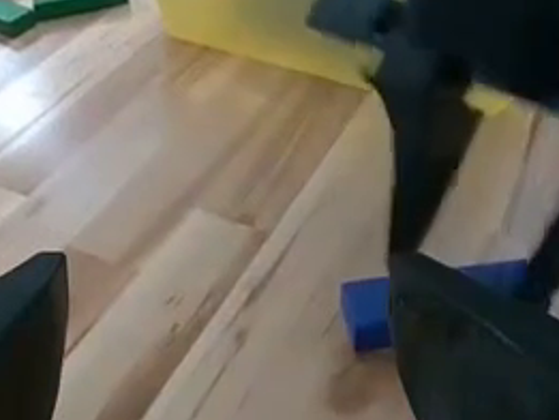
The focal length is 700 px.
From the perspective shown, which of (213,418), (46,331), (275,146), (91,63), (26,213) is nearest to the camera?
(46,331)

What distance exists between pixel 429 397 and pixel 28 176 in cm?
32.3

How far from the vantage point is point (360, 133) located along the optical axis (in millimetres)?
394

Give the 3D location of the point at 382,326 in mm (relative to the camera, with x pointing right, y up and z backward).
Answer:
(39, -46, -288)

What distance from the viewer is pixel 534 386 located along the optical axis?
0.078 m

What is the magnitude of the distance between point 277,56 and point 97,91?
118 millimetres

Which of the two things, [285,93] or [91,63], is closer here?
[285,93]

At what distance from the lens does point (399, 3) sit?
0.894 ft

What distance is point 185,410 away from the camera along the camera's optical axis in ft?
0.884

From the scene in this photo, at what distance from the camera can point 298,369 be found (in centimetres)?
28.2

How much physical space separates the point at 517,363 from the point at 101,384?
226 millimetres

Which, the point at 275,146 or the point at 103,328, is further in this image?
the point at 275,146

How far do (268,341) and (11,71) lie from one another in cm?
29.2

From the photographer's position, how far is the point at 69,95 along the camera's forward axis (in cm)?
43.5

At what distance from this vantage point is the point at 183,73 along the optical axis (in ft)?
1.472

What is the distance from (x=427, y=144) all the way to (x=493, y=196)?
95 millimetres

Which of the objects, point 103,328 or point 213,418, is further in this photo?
point 103,328

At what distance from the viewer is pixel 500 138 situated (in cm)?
38.7

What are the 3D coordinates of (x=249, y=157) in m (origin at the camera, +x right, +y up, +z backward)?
(-0.018, 0.029, -0.381)

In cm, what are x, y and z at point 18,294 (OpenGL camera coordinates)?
(-3.3, -1.1, -8.4)

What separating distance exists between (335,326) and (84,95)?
0.773ft

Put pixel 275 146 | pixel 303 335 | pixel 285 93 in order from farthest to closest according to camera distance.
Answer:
pixel 285 93 → pixel 275 146 → pixel 303 335

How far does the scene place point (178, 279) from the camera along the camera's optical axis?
12.50 inches
